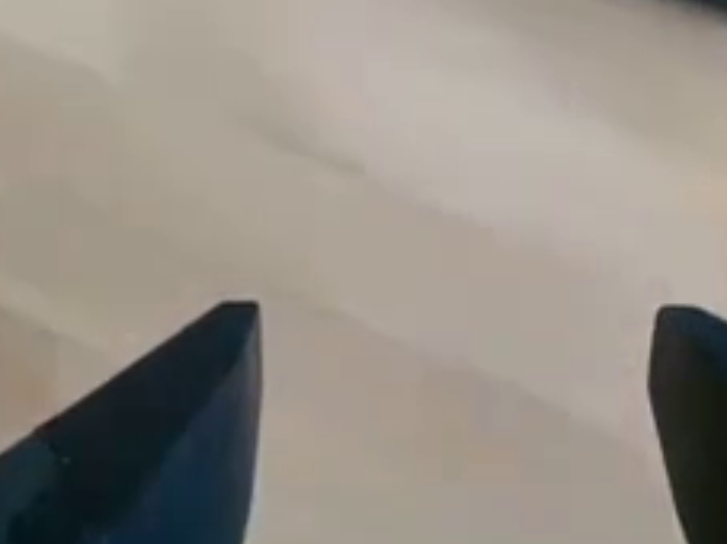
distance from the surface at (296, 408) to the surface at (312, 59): 12.3 centimeters.
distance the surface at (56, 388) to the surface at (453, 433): 14.2 centimeters.
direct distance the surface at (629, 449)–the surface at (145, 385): 28.3 centimeters.
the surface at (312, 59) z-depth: 36.9 centimeters.
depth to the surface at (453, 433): 34.9 centimeters.
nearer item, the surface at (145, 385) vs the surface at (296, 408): The surface at (145, 385).
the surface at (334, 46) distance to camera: 36.8 centimeters.
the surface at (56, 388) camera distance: 37.4 centimeters.
